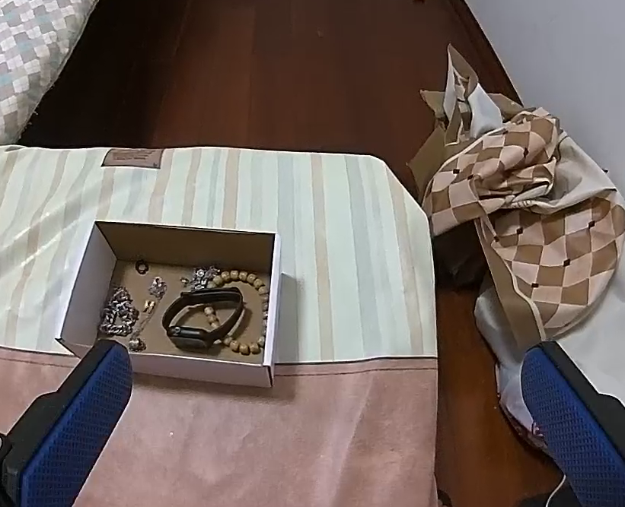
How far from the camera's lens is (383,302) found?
1.477 feet

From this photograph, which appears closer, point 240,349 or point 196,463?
point 196,463

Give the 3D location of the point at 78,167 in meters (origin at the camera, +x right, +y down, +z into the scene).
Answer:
(-0.288, -0.100, 0.520)

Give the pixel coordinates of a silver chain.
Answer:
[119,312]

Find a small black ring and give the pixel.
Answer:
(140,264)

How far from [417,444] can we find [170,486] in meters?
0.217

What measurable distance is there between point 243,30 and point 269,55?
0.569ft

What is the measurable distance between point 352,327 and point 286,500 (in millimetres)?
171

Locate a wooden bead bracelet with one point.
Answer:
(263, 291)

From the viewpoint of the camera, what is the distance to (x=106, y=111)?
3.877 feet

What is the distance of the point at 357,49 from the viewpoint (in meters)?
1.367

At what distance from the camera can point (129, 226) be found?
40.7cm

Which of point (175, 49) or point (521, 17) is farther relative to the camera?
point (175, 49)

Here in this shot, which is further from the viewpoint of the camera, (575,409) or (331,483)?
(331,483)

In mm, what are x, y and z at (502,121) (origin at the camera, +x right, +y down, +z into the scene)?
(419, -285, 948)

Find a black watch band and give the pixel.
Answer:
(207, 321)

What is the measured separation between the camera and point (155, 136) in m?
1.141

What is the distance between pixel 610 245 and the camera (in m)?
0.675

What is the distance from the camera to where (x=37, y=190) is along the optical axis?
0.501 meters

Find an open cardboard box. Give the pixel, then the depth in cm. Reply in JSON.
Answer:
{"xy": [83, 280], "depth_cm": 38.6}

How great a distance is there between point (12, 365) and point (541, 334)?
735mm

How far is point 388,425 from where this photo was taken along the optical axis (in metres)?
0.391
